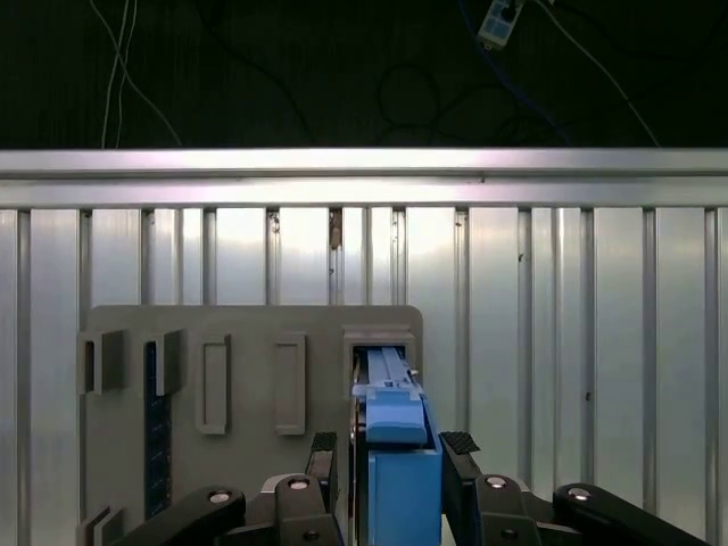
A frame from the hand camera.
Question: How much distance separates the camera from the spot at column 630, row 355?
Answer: 28.3 centimetres

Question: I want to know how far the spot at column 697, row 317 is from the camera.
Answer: 28.3 centimetres

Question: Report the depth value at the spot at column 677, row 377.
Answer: 28.2 centimetres

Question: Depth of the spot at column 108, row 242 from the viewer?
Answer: 28.5 centimetres

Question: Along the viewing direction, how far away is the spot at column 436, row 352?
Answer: 28.4 centimetres

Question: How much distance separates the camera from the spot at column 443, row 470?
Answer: 13.6 centimetres

